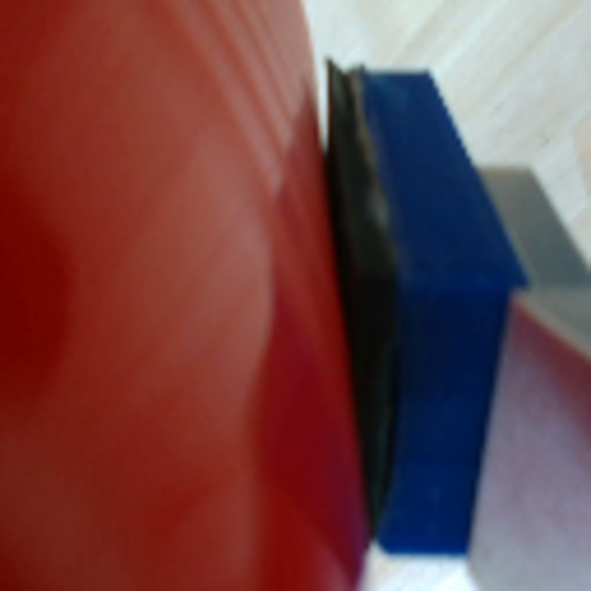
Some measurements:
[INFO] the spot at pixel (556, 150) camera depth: 26.2 centimetres
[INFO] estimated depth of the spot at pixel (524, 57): 24.3 centimetres
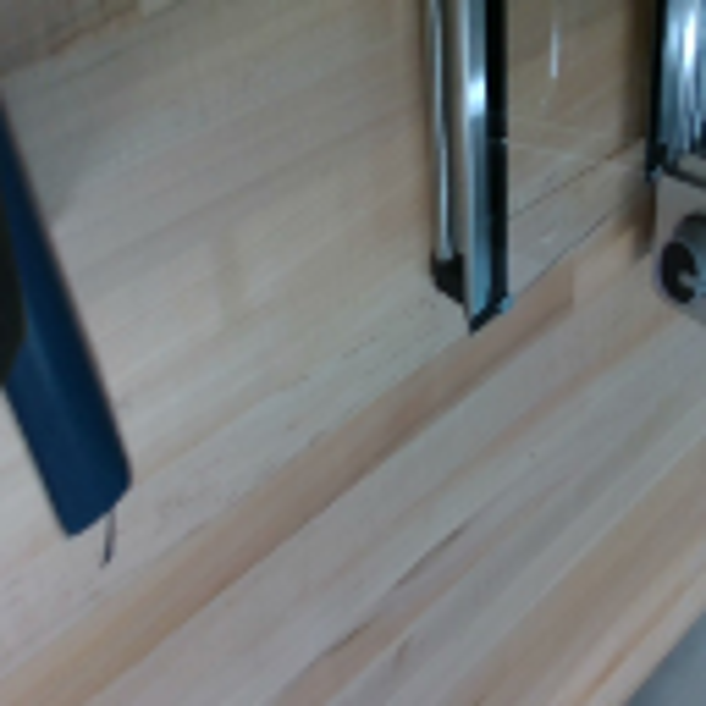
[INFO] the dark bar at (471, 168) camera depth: 34.7 centimetres
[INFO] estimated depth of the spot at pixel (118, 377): 29.9 centimetres
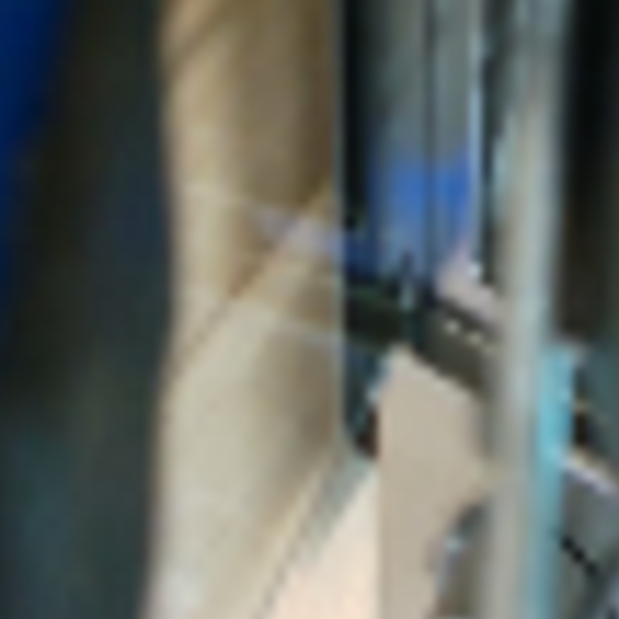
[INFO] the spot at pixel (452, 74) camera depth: 24.0 centimetres
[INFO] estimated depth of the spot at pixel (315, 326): 26.8 centimetres
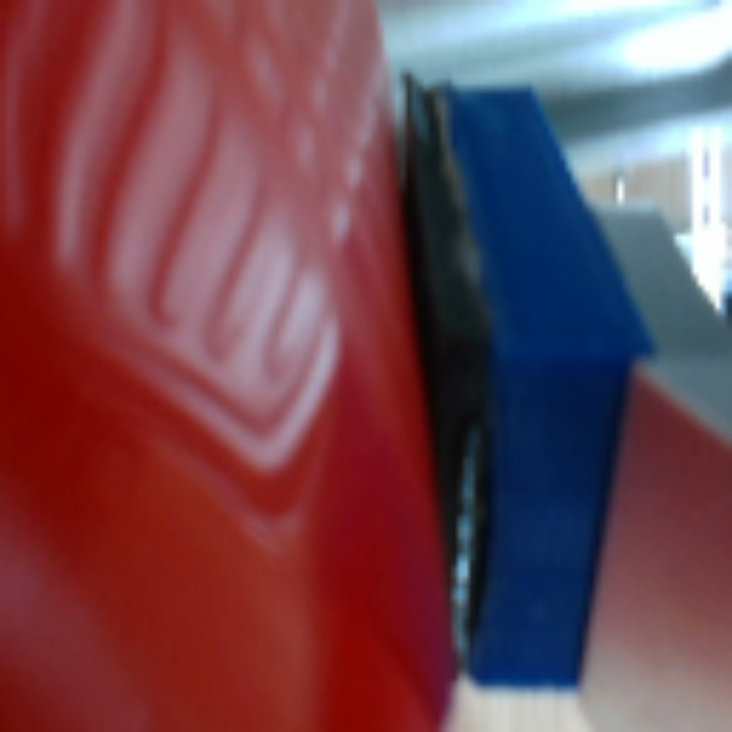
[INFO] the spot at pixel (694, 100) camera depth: 27.4 centimetres
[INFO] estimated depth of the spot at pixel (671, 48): 26.2 centimetres
